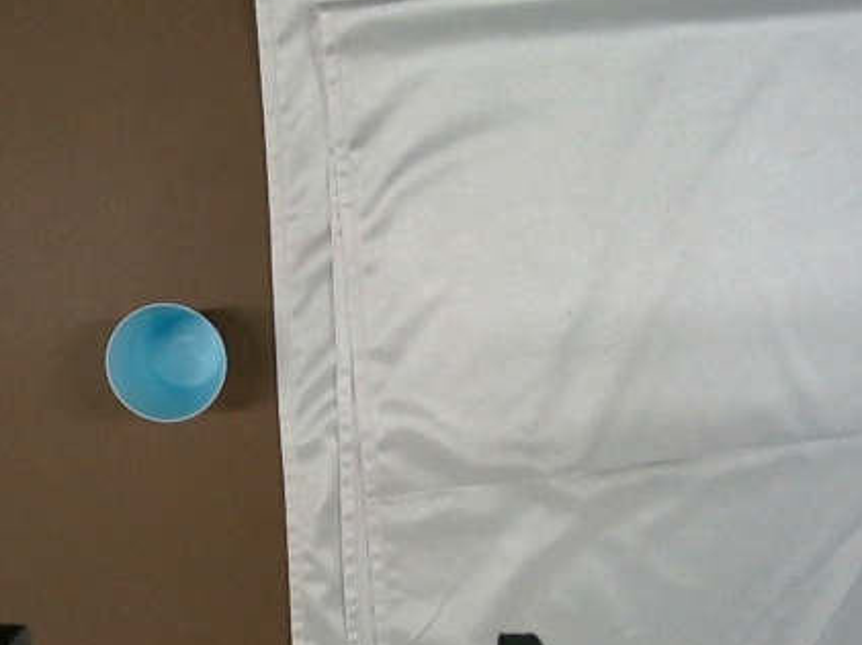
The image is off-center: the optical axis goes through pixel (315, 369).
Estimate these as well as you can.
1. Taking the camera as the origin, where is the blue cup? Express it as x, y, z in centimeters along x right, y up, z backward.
(-11.0, 1.0, -58.7)
